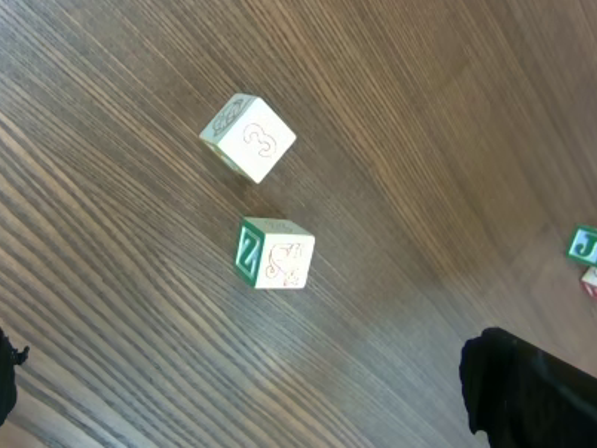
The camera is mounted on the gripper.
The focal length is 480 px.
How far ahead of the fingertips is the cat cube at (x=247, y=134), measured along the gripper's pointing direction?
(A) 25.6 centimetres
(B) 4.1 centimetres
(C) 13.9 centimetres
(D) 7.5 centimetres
(C) 13.9 centimetres
